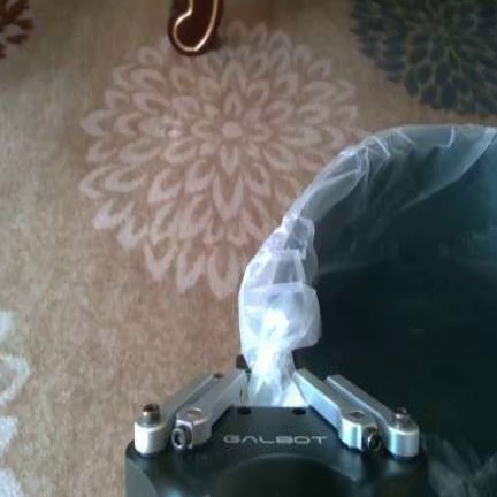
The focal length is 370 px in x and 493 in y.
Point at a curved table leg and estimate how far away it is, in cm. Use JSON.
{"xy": [195, 21], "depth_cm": 65.0}
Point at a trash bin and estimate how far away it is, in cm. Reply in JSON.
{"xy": [435, 272], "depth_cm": 26.0}
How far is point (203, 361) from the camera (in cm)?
44.8
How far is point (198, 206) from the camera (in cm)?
54.5
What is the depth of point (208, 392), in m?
0.146
